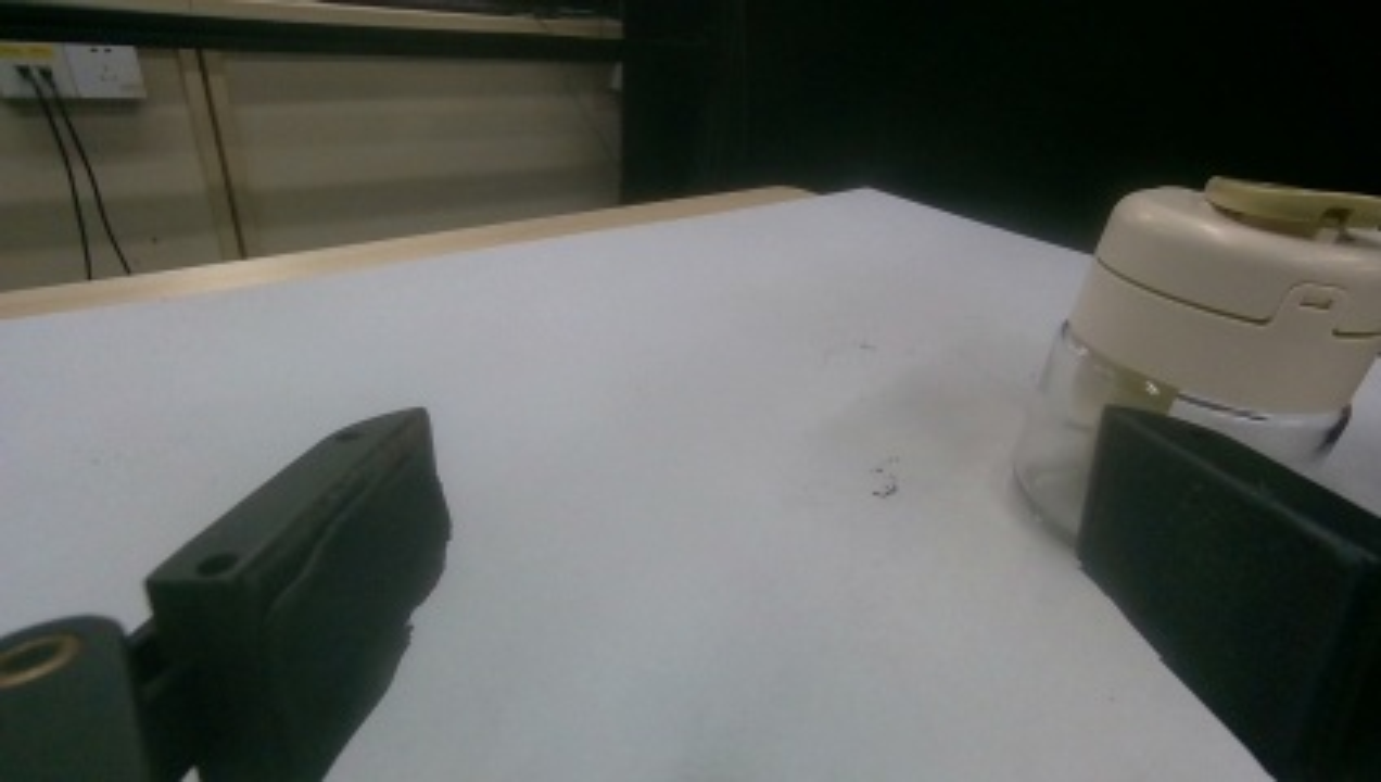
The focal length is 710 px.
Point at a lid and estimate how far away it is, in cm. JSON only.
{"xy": [1229, 301], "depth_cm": 20.2}
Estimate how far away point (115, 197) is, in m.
1.138
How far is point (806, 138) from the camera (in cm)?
110.3
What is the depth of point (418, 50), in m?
1.302
